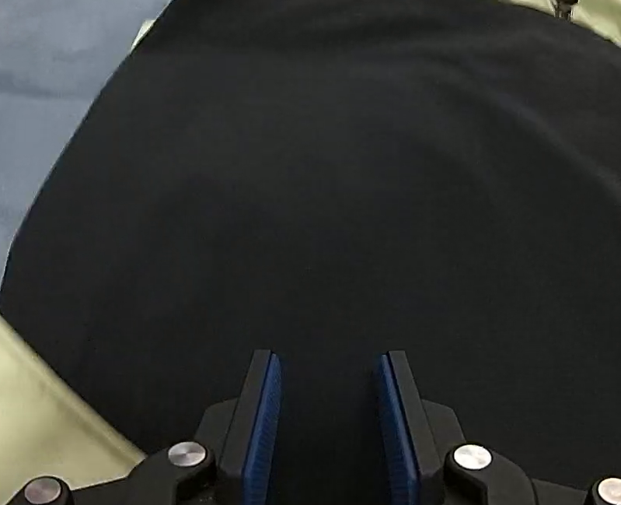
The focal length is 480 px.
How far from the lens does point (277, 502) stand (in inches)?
4.12

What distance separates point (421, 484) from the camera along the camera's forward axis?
72mm

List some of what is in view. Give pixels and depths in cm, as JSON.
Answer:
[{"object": "large black garment", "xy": [441, 186], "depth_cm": 15.4}, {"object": "light green garment", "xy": [12, 419], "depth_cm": 10.5}]

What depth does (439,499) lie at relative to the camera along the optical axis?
7.0 centimetres

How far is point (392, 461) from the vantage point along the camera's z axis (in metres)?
0.09

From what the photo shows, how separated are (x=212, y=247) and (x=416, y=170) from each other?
0.07 m

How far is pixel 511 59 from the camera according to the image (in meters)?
0.20

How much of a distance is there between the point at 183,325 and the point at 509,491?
9.1cm

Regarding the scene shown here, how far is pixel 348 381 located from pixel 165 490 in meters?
0.06

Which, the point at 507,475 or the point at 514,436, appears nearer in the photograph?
the point at 507,475

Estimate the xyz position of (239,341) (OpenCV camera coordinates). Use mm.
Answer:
(-19, 24, 124)

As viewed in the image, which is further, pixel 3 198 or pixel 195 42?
pixel 195 42

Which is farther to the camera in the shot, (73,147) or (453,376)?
(73,147)

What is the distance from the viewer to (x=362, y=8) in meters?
0.22

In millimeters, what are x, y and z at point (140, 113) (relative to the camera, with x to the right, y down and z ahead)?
(-66, -53, 170)

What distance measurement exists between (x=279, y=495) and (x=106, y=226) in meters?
0.09

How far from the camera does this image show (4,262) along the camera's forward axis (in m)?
0.15

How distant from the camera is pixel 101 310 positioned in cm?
12.5
